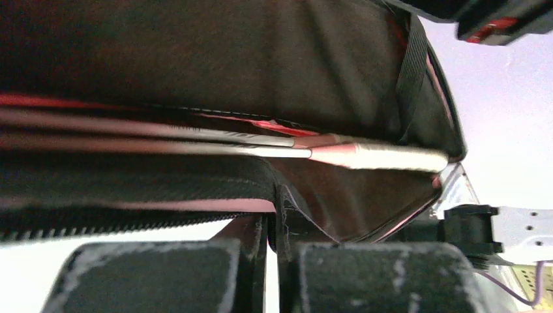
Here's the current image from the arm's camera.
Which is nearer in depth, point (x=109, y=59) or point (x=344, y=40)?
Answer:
point (x=109, y=59)
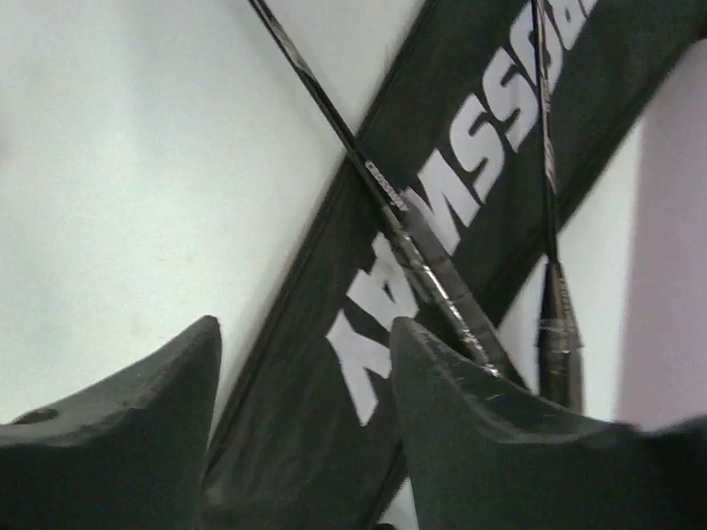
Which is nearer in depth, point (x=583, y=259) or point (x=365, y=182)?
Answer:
point (x=365, y=182)
